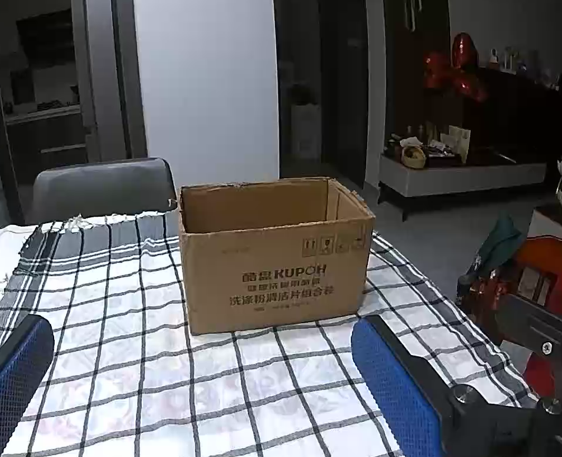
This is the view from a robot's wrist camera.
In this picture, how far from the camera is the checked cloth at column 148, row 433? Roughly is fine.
About 30 cm
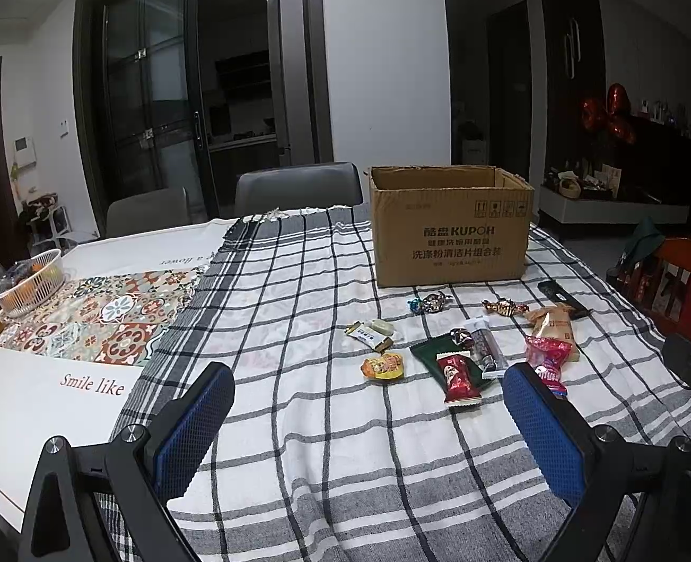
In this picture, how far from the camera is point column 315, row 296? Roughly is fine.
About 48 cm
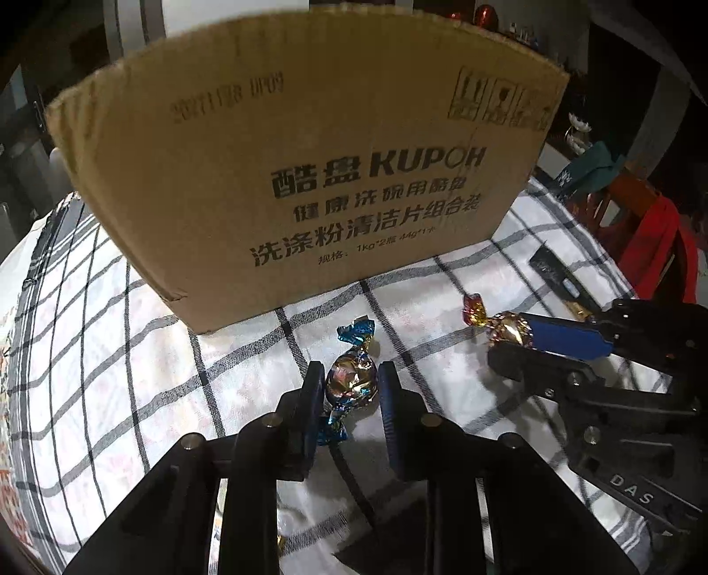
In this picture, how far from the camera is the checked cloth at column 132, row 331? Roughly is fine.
About 15 cm
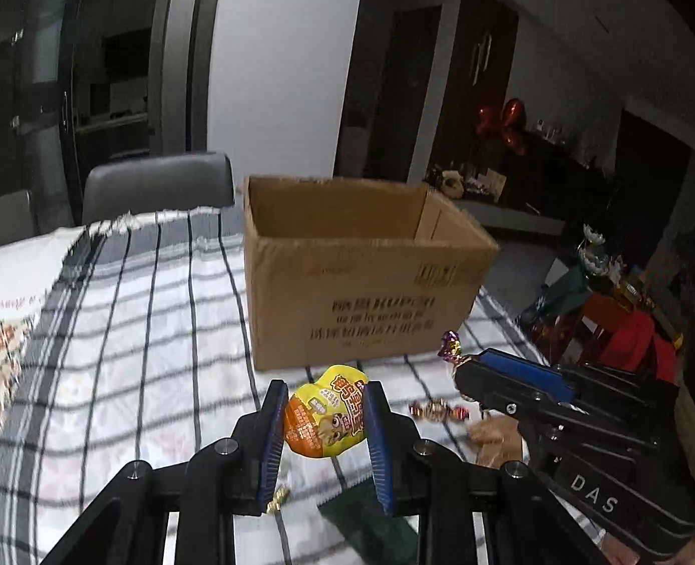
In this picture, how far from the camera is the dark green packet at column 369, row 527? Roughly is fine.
About 18 cm
